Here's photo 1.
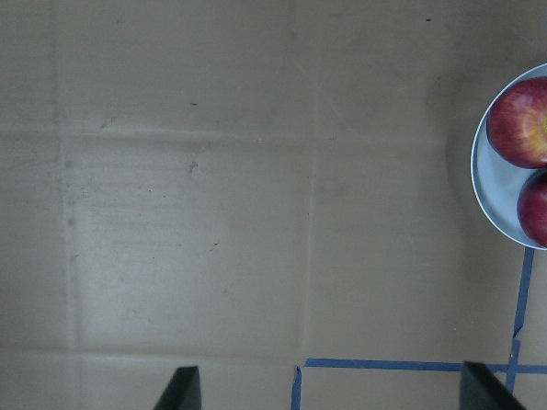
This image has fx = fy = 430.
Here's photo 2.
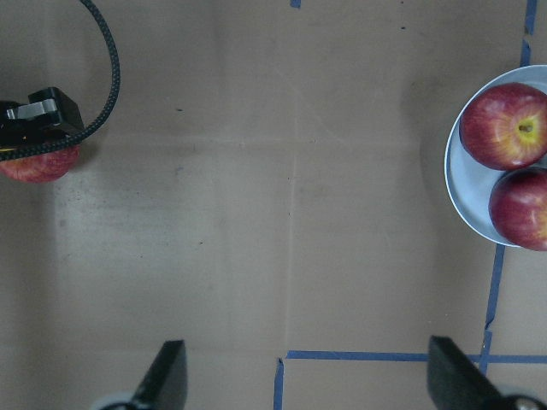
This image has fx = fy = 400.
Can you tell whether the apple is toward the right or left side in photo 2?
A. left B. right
B. right
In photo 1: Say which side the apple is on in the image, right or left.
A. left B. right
B. right
